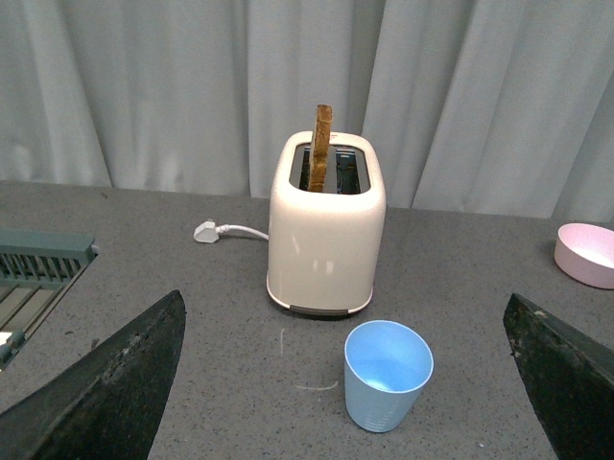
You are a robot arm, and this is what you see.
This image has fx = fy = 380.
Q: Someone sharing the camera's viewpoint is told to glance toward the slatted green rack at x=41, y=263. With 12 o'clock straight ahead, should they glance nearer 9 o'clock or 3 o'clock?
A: 9 o'clock.
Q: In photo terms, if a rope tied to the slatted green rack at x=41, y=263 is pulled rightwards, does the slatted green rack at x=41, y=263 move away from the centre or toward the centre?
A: Toward the centre.
